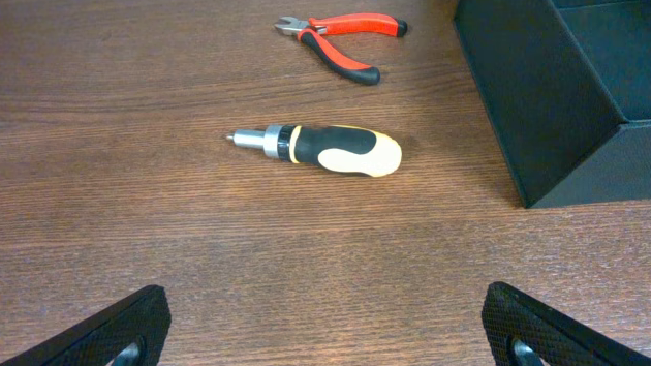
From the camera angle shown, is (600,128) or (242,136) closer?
(600,128)

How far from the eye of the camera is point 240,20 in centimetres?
30.9

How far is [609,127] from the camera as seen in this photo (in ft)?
0.455

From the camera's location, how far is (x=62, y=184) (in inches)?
9.22

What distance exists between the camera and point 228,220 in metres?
0.213

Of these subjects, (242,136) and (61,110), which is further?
(61,110)

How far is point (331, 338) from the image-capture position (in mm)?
176

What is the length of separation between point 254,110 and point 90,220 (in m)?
0.133

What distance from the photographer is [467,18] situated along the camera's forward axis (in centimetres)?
26.2

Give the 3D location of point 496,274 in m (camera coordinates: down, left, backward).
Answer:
(0.051, -0.096, -0.185)

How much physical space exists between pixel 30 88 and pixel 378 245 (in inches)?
12.39

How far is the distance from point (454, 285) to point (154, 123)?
0.236 metres

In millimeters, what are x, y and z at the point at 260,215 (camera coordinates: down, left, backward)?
(21, 41, -213)

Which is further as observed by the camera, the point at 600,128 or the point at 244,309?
the point at 244,309

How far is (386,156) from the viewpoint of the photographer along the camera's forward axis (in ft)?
0.647

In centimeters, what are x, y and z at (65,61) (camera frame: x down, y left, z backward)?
(-10.7, 23.0, -29.7)

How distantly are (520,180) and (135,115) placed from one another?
0.914 feet

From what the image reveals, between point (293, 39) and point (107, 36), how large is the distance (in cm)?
17.6

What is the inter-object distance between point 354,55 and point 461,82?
87 mm

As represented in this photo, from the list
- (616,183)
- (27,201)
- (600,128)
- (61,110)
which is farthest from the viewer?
(61,110)

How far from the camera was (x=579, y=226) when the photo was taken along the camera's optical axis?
0.638 ft

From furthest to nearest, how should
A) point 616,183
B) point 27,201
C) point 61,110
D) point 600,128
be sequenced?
point 61,110 > point 27,201 > point 616,183 > point 600,128

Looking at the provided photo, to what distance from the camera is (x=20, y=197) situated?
231 mm
